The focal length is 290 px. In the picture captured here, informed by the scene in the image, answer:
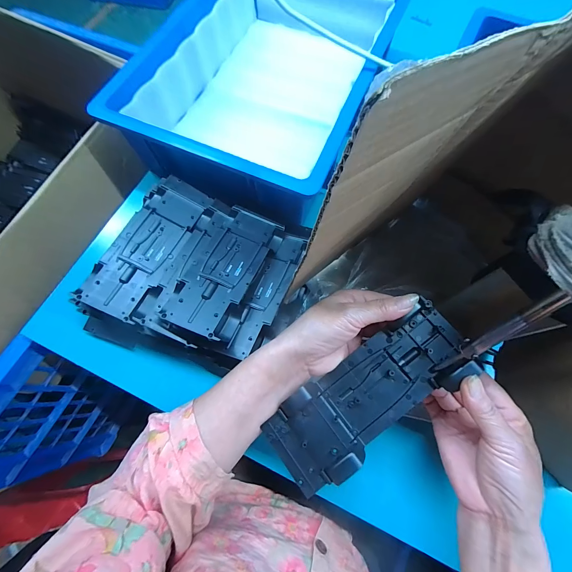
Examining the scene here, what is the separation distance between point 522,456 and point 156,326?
0.34 metres

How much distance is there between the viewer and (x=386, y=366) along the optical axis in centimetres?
26.7

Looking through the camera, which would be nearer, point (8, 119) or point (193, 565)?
point (193, 565)

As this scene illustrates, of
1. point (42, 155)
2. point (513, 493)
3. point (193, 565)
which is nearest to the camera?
point (513, 493)

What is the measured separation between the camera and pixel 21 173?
0.69 metres

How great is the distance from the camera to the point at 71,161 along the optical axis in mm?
403

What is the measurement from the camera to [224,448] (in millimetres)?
261

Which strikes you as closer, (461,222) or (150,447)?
(150,447)

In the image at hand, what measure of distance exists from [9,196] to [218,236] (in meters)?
0.67

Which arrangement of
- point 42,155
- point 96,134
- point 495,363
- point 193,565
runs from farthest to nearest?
point 42,155
point 96,134
point 495,363
point 193,565

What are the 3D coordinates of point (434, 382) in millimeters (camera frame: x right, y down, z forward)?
(132, 86, 256)

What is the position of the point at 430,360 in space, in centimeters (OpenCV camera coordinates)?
(13.0, 6.8, 26.0)

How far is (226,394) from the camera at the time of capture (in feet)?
0.86

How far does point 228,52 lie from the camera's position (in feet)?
1.74

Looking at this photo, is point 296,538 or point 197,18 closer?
point 296,538

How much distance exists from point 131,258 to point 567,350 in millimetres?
459

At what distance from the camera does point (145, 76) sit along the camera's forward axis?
38.7 cm

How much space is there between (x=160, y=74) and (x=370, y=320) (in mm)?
439

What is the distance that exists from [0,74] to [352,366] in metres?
0.82

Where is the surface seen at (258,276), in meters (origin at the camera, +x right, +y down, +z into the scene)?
(-0.033, -0.011, 0.345)

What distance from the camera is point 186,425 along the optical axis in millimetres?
258

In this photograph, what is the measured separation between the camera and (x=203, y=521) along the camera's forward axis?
0.882 feet

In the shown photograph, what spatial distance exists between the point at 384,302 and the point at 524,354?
0.20 m
